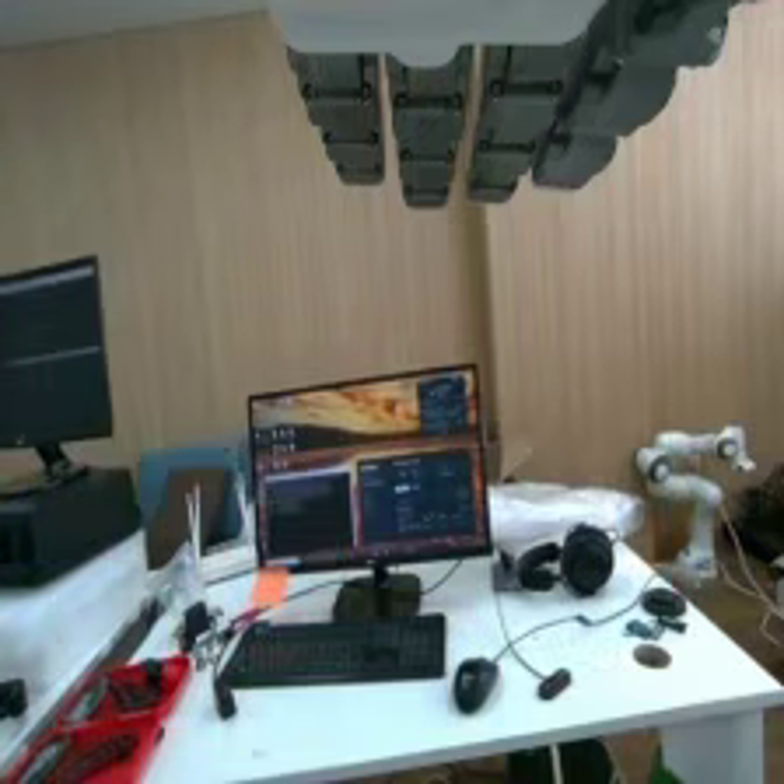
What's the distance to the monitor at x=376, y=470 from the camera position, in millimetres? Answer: About 1095mm from the camera.
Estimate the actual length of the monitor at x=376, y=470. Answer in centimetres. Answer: About 51.9cm.
